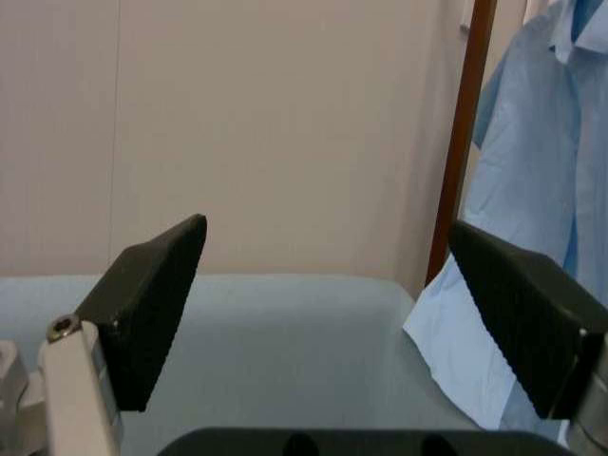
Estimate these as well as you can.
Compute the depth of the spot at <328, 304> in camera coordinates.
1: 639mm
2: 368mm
1
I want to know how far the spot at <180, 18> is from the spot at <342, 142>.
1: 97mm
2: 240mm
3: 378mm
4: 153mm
3
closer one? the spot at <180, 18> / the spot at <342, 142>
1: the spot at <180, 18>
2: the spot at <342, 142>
1
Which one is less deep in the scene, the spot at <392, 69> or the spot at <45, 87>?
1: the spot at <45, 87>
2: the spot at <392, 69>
1
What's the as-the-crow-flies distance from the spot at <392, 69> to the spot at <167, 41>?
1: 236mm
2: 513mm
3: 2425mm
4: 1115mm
2
